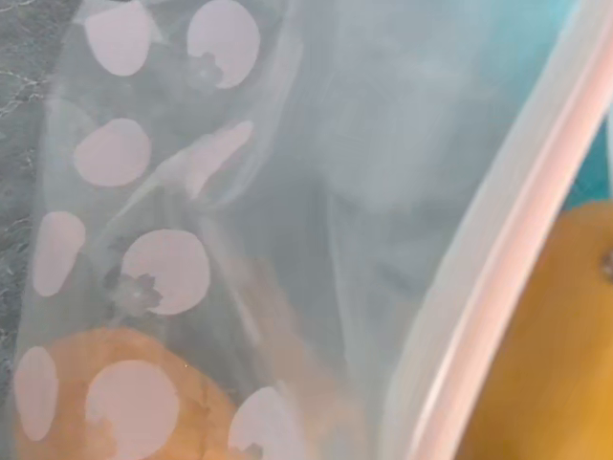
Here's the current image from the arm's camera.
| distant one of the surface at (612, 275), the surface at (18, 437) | surface at (18, 437) |
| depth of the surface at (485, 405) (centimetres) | 8.3 |
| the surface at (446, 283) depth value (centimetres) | 7.8 |
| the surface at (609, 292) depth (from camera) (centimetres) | 7.7 |
